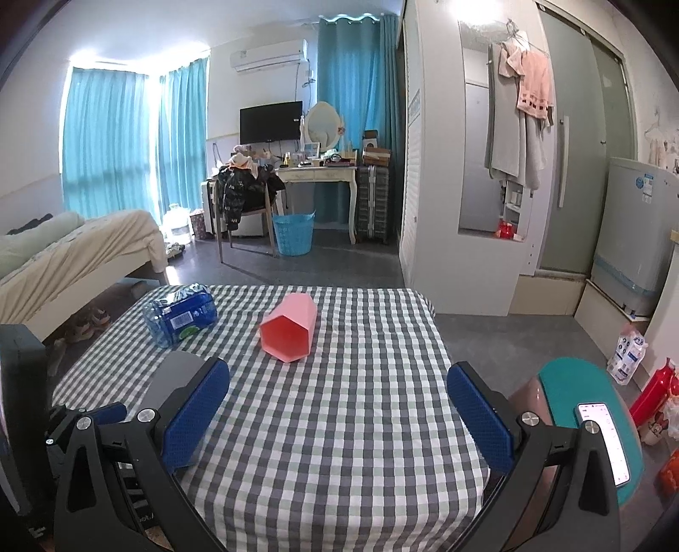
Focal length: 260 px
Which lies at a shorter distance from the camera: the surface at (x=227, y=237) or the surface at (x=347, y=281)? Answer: The surface at (x=347, y=281).
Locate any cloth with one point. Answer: (x=361, y=404)
